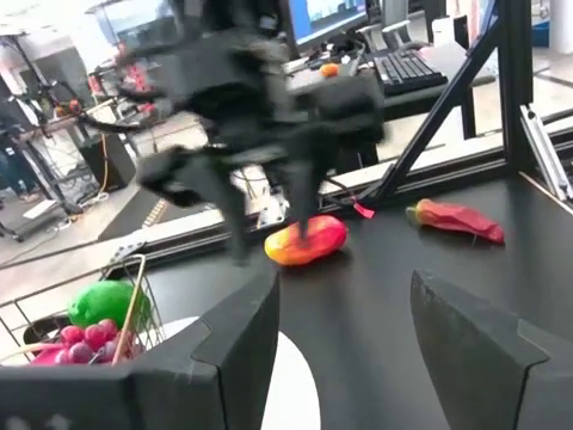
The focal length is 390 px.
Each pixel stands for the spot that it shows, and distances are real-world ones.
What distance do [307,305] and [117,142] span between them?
4296 mm

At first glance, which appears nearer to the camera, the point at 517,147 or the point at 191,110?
the point at 191,110

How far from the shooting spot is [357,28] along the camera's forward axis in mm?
1254

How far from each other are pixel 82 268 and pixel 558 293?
295.9 cm

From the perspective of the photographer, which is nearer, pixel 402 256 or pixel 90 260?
pixel 402 256

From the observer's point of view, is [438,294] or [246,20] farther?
[246,20]

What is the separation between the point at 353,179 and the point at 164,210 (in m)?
2.771

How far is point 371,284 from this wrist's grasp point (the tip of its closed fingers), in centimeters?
38.2

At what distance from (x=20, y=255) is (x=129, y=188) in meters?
1.142

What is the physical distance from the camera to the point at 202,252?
2.248ft

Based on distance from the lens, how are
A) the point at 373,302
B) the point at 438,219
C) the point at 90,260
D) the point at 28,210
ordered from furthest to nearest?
the point at 28,210, the point at 90,260, the point at 438,219, the point at 373,302

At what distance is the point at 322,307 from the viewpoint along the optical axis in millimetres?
466

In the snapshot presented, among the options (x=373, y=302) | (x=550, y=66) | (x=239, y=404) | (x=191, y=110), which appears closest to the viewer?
(x=239, y=404)

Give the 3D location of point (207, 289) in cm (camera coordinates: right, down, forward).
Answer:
(-11.7, 11.1, 58.1)

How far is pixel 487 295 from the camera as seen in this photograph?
399mm

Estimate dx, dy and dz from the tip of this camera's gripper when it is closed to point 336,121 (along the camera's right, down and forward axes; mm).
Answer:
(17, -83, 152)

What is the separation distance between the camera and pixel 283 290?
1.713ft

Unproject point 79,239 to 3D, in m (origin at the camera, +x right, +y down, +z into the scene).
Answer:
(-1.683, 0.201, 3.247)

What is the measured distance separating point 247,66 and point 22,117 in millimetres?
4280

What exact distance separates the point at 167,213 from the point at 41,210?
149.2 cm

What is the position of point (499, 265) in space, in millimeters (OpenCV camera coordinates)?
(246, 59, 429)

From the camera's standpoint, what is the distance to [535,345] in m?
0.061

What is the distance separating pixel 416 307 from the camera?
0.325ft

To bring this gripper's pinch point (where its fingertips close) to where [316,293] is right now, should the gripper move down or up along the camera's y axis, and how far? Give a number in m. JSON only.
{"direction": "down", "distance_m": 0.080}

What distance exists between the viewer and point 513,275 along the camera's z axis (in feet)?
1.345

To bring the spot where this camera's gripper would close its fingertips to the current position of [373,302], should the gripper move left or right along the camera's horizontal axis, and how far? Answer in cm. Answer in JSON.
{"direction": "right", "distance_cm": 8.5}

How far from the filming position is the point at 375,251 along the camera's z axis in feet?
1.738
